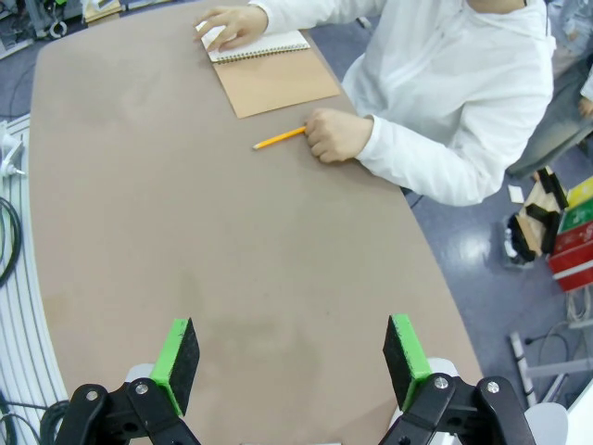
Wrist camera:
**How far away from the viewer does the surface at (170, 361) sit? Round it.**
approximately 0.10 meters

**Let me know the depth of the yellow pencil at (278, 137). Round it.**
approximately 0.53 meters

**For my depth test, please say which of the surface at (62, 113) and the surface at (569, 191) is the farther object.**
the surface at (569, 191)

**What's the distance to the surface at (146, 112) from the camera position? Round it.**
approximately 0.51 meters

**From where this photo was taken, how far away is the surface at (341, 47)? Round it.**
approximately 1.92 meters

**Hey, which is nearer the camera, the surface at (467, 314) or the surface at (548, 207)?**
the surface at (467, 314)

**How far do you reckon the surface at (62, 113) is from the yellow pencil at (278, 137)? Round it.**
approximately 0.40 meters

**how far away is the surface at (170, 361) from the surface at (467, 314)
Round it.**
approximately 1.73 meters

